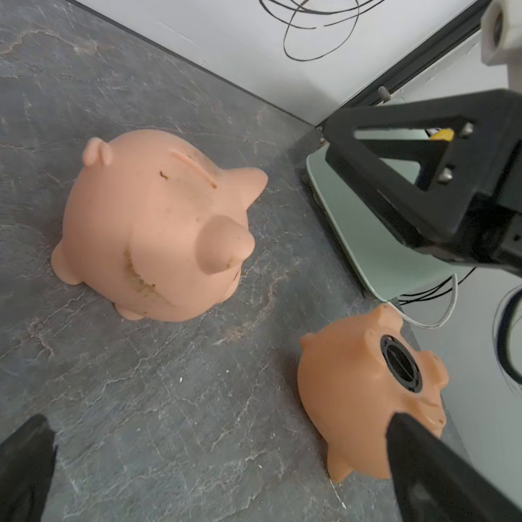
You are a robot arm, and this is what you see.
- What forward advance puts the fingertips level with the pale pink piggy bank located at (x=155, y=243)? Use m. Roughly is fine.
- Approx. 0.10 metres.
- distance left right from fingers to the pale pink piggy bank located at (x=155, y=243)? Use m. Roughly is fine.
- Close to 0.03 metres left.
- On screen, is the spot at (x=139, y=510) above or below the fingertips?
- The spot at (x=139, y=510) appears below the fingertips in the picture.
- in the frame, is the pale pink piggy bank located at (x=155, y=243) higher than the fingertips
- Yes.
